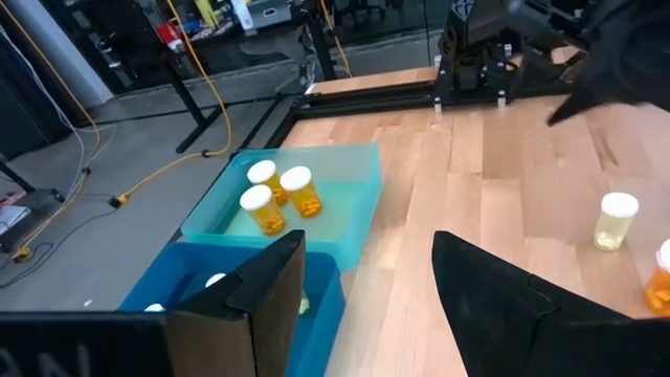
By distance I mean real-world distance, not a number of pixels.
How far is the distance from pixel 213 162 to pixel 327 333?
8.200ft

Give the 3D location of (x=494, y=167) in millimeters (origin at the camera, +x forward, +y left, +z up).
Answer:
(483, -223, 36)

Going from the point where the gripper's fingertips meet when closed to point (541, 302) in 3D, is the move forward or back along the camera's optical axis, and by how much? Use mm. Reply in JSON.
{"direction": "back", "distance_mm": 46}

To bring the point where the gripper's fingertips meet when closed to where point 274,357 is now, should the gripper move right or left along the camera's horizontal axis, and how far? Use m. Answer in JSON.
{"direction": "left", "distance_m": 0.026}

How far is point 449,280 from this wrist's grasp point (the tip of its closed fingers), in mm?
26

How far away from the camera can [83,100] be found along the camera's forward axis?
14.823ft

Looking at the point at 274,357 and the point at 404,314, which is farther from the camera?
the point at 404,314

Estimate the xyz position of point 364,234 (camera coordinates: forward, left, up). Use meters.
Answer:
(0.447, -0.035, -0.055)

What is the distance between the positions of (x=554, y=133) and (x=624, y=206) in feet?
0.717

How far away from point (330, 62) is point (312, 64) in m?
0.458

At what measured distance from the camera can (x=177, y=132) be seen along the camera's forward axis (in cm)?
326.1

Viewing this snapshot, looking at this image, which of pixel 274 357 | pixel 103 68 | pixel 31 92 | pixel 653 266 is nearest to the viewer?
pixel 274 357

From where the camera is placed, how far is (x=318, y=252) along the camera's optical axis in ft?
1.215

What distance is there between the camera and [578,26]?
0.293 metres

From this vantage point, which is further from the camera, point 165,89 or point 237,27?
point 165,89

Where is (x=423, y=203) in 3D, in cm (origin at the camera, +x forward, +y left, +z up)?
(47.1, -11.8, -1.6)

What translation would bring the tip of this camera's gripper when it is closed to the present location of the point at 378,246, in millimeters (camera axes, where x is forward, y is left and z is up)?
(330, -42, -52)

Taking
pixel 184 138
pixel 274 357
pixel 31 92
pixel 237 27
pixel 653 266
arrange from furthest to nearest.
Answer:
pixel 31 92 > pixel 184 138 > pixel 237 27 > pixel 653 266 > pixel 274 357

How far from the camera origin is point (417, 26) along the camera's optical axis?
355.3 cm

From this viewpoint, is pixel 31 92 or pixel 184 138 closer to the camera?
pixel 184 138

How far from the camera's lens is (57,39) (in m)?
4.255

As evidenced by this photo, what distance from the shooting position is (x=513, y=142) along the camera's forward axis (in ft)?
1.667

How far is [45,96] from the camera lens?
12.946 ft

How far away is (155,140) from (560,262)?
3.588m

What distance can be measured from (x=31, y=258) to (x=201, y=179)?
127.8cm

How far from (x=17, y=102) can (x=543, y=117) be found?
16.718 ft

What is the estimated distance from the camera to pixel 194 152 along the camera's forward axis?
2827 millimetres
